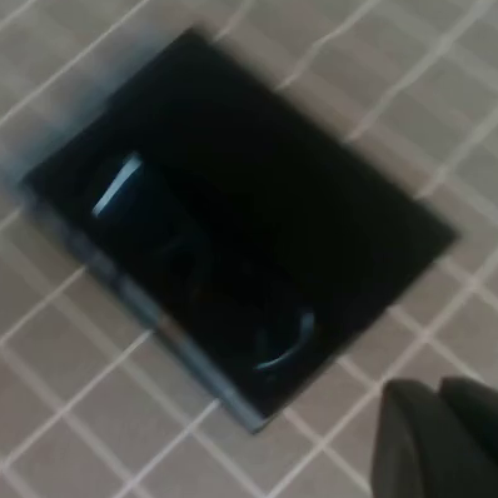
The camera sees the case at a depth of 359 millimetres.
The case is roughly 131 millimetres across.
